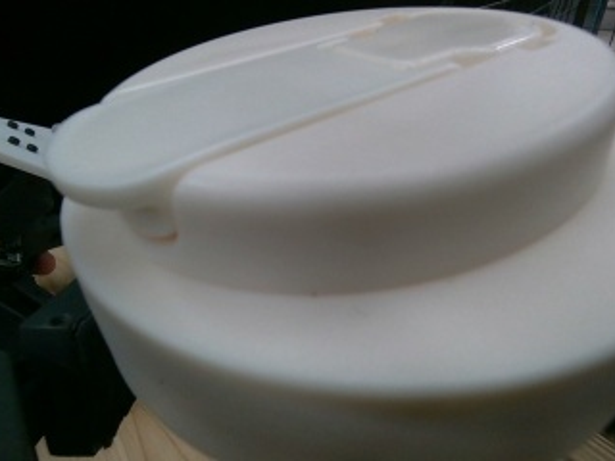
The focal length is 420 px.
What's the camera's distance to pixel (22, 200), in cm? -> 18.1 centimetres
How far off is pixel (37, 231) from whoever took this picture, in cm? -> 19.8 centimetres
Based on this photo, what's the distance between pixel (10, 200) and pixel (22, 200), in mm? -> 4 millimetres
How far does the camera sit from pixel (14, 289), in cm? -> 18.2 centimetres
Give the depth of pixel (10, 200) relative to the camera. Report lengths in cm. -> 17.7 centimetres
